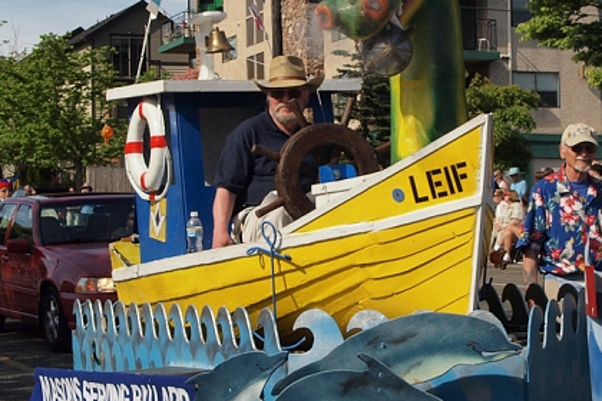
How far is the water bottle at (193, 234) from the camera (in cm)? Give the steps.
Edge pixels: (193, 210), (195, 252)
Actual size ~ 23.1 cm
Apparent size = sqrt((195 - 193)**2 + (252 - 210)**2) = 42 px
Focal length ~ 1220 px
Distance from the camera = focal length * actual size / apparent size = 1220 * 23.1 / 42 = 671.0 cm
